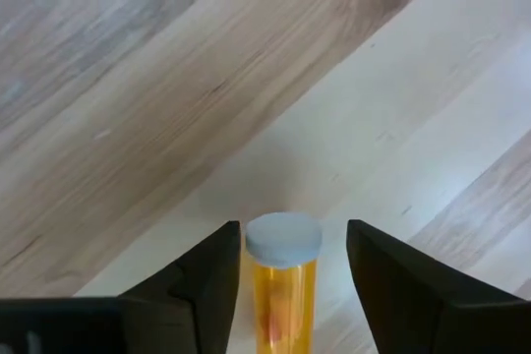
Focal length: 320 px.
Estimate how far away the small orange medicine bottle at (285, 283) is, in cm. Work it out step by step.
True size ≈ 2.3 cm
Opposite edges: (254, 283), (316, 283)
Apparent size = 316 − 254 = 62 px
Distance = focal length × true size / apparent size = 320 × 2.3 / 62 = 11.9 cm
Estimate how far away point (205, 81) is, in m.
0.10
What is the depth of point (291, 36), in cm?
10.6
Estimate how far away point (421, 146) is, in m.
0.14
